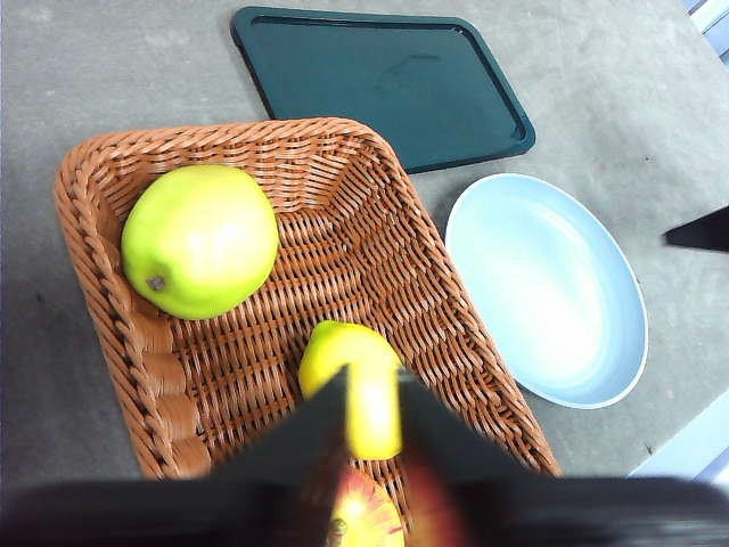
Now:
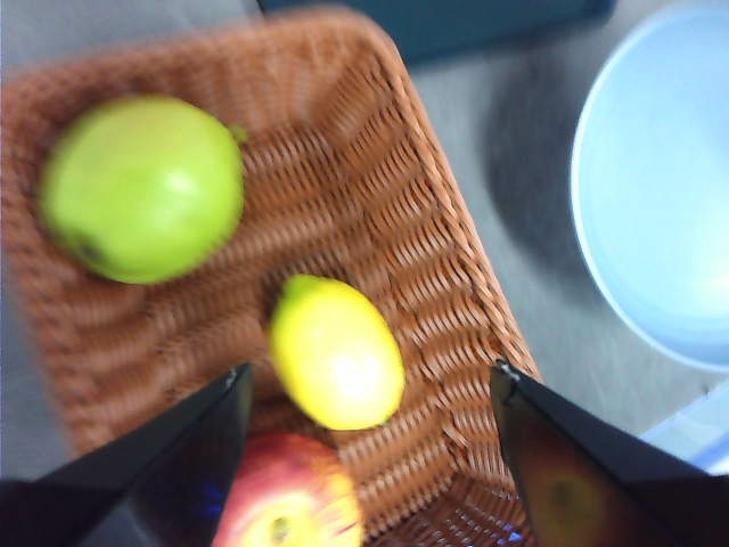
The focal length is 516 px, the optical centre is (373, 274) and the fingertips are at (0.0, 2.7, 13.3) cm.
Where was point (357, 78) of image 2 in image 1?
[359, 169]
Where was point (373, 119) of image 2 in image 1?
[372, 202]
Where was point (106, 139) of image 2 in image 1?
[180, 186]
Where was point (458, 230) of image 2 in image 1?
[452, 285]
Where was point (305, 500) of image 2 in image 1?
[358, 502]
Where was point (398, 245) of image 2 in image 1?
[396, 305]
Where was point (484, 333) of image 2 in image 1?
[480, 374]
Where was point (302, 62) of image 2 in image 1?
[317, 153]
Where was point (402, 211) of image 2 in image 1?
[400, 275]
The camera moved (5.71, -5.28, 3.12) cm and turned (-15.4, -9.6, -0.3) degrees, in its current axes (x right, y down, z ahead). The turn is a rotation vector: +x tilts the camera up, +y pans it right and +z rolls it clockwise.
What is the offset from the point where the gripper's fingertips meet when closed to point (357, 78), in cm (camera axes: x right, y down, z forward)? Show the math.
Same point in image 1: (359, 169)
Lens distortion: small
Corrected for the turn = (359, 169) rotated by (15.4, 9.6, 0.3) degrees = (450, 10)
Disparity in x = 450 - 357 = 93 px
Pixels from centre = 450 - 373 = 77 px
Depth = (focal length · move right - pixels from centre · move ahead) / disparity = (516 · 5.71 - 77 · 3.12) / 93 = (2946.36 - 240.24) / 93 = 2706.12 / 93 = 29.1 cm
Right of the camera = (x - centre x) · depth / focal length = (357 - 373) · 29.1 / 516 = -0.9 cm
Down from the camera = (y - centre y) · depth / focal length = (78 - 274) · 29.1 / 516 = -11.1 cm
Offset = (right, down, depth) - fingertips = (-0.9, -11.1, 29.1) - (0.0, 2.7, 13.3) = (-0.9, -13.8, 15.8) cm
Would closing now pinch that exact spot? no
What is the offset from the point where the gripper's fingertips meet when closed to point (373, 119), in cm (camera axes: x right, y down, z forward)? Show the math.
Same point in image 1: (372, 202)
Lens distortion: small
Corrected for the turn = (372, 202) rotated by (15.4, 9.6, 0.3) degrees = (464, 49)
Disparity in x = 464 - 373 = 91 px
Pixels from centre = 464 - 373 = 91 px
Depth = (focal length · move right - pixels from centre · move ahead) / disparity = (516 · 5.71 - 91 · 3.12) / 91 = (2946.36 - 283.92) / 91 = 2662.44 / 91 = 29.3 cm
Right of the camera = (x - centre x) · depth / focal length = (373 - 373) · 29.3 / 516 = 0.0 cm
Down from the camera = (y - centre y) · depth / focal length = (119 - 274) · 29.3 / 516 = -8.8 cm
Offset = (right, down, depth) - fingertips = (0.0, -8.8, 29.3) - (0.0, 2.7, 13.3) = (0.0, -11.5, 16.0) cm
Would closing now pinch that exact spot? no
